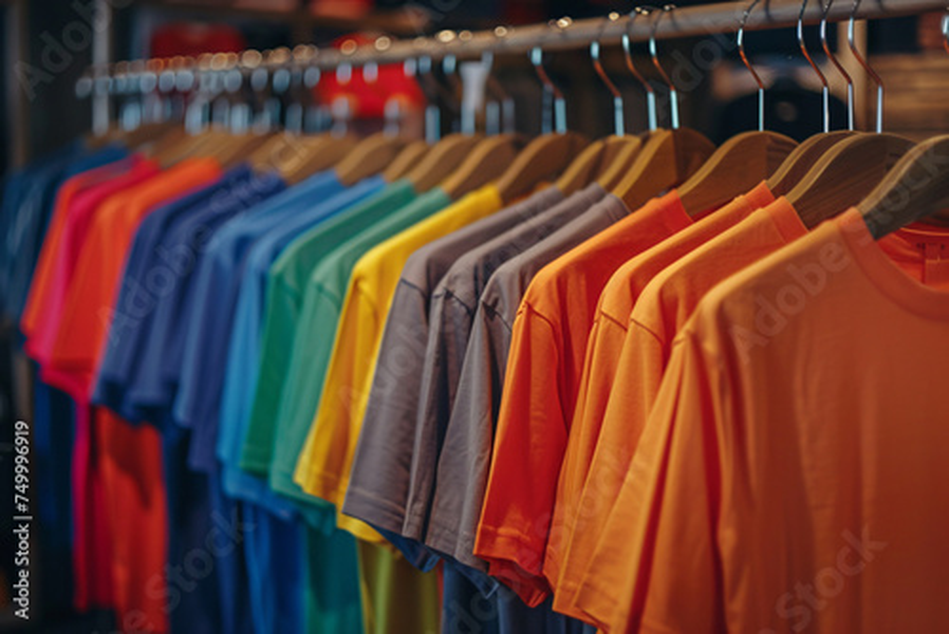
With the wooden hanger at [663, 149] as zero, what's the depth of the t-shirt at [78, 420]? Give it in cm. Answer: Along the optical axis, the t-shirt at [78, 420] lies beyond the wooden hanger at [663, 149] by 57 cm.
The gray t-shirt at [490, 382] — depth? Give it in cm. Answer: Relative to the camera, the gray t-shirt at [490, 382] sits at a depth of 120 cm.
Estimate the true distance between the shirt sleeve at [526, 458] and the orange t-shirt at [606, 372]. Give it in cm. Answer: The real-world distance between the shirt sleeve at [526, 458] and the orange t-shirt at [606, 372] is approximately 10 cm.
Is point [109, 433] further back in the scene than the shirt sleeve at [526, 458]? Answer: Yes.
